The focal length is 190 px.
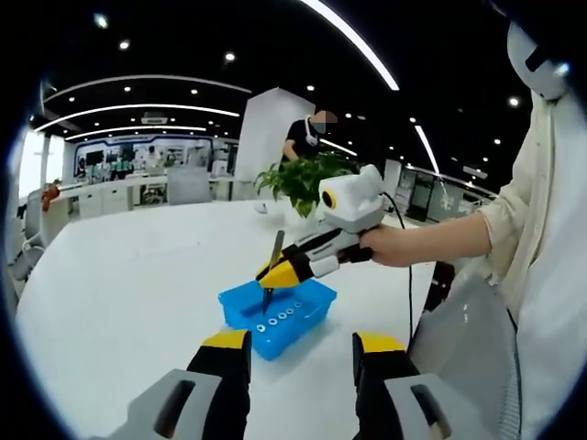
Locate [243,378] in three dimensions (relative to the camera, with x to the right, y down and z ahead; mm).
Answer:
(-27, 62, 67)

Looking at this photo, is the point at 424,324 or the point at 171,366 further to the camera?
the point at 424,324

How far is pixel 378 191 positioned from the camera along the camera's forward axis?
0.709 ft

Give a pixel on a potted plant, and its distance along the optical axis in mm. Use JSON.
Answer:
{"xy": [298, 179], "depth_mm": 711}

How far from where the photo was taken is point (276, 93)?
7.963 feet

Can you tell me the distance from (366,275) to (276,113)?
9.843 feet

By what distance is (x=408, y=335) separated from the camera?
0.30m

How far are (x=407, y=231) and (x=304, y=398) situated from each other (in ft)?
0.84

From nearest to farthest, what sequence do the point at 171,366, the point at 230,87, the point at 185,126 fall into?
the point at 171,366 → the point at 230,87 → the point at 185,126

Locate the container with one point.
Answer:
(240, 311)

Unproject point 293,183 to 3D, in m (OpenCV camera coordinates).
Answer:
(-0.045, -0.215, 0.731)

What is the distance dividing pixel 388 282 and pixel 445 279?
28.25 inches

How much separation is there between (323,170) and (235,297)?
1.949 ft

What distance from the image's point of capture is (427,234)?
22.7 centimetres

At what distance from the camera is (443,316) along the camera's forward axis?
0.946 feet

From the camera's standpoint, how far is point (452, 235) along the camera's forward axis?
0.690 ft

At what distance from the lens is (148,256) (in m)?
0.39

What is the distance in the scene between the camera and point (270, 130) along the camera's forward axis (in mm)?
2627
